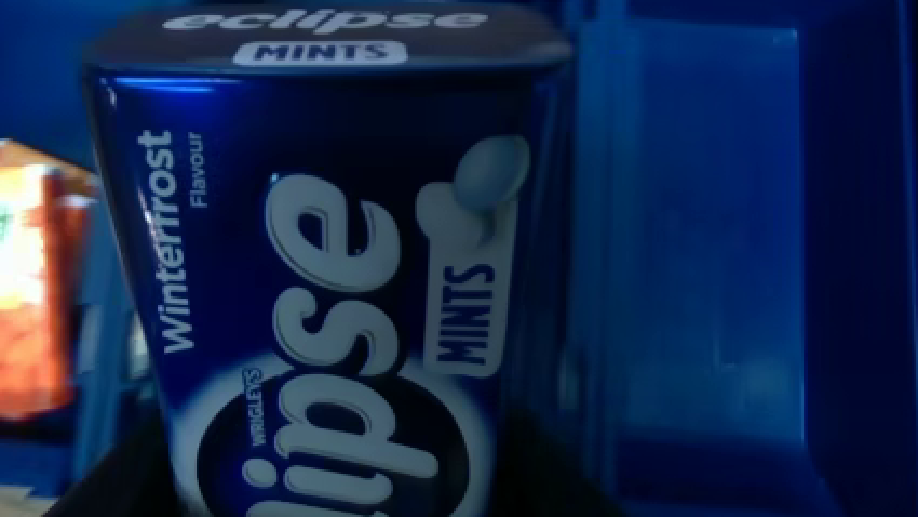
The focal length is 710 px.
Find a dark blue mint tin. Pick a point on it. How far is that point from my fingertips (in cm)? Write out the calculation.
Where the fingertips would meet: pixel (356, 399), depth ≈ 9.9 cm
Dark blue mint tin: pixel (329, 264), depth ≈ 5.9 cm
Ahead = object depth - fingertip depth = 5.9 - 9.9 = -4.0 cm
Right of the fingertips ≈ -0.2 cm
Down from the fingertips ≈ -2.4 cm
Distance = sqrt(ahead^2 + right^2 + down^2) = sqrt((-4.0)^2 + (-0.2)^2 + (-2.4)^2) = 4.7 cm
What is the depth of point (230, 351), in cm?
6.2
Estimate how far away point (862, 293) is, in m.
0.197
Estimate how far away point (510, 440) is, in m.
0.071
